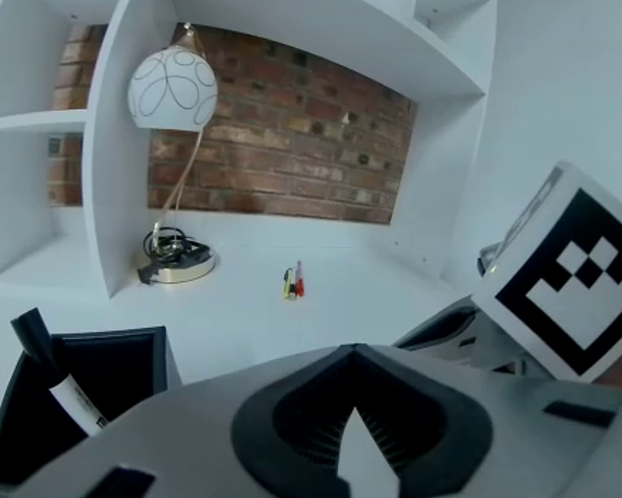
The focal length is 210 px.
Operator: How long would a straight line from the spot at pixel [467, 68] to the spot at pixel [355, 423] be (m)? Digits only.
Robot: 0.647
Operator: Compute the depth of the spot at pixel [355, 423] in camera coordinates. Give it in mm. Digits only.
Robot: 174
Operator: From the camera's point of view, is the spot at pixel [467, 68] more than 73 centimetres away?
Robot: no
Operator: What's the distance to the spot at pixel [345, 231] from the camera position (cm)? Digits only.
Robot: 63.0
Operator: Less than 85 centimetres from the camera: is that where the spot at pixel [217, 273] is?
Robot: yes
